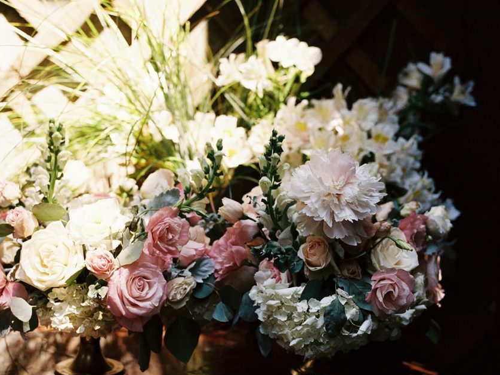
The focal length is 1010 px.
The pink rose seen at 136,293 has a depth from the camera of 115.2 cm.
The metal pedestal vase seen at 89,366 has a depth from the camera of 126.1 cm.
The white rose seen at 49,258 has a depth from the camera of 115.7 cm.
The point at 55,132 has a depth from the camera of 123.2 cm.
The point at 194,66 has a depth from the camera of 154.7 cm.
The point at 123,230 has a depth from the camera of 119.7 cm.
